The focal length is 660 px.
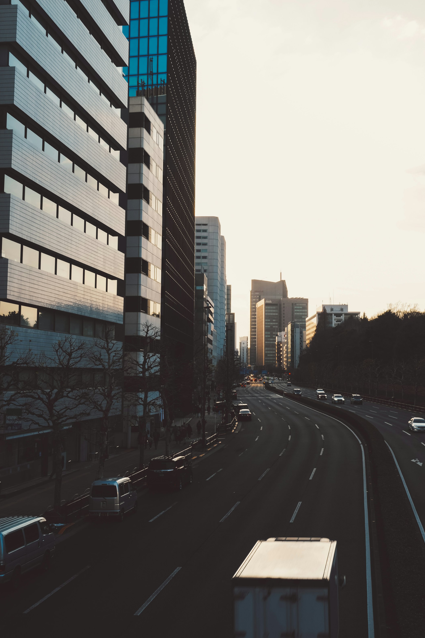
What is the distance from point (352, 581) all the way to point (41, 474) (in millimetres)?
28698

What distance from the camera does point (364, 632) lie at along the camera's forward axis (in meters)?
15.8

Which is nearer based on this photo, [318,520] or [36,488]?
[318,520]

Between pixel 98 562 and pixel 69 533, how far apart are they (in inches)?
220

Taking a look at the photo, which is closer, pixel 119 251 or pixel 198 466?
pixel 198 466

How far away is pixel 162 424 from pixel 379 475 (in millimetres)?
42957

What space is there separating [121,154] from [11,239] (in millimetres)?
24707

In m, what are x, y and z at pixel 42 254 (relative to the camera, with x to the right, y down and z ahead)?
(-11.40, -4.38, 45.14)

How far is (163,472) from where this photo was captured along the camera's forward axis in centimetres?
3697

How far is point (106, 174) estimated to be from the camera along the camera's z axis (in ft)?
187

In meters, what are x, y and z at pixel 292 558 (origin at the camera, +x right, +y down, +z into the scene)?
(1.52, 4.45, 12.53)

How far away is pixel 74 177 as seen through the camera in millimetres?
49749

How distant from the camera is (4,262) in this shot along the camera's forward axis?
39.2 m

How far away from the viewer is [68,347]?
48.0 metres

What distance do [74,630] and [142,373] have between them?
38942 millimetres

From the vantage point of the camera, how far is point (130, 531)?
27664 millimetres

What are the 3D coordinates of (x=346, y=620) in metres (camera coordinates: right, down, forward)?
(3.36, 7.45, 16.66)

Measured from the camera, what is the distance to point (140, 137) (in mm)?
66927

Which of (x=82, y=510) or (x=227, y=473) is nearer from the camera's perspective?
(x=82, y=510)

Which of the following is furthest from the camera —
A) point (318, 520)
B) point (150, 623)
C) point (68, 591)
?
point (318, 520)

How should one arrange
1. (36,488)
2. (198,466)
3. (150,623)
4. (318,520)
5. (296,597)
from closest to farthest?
(296,597) → (150,623) → (318,520) → (36,488) → (198,466)

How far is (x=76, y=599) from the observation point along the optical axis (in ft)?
62.4

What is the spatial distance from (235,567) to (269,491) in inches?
581
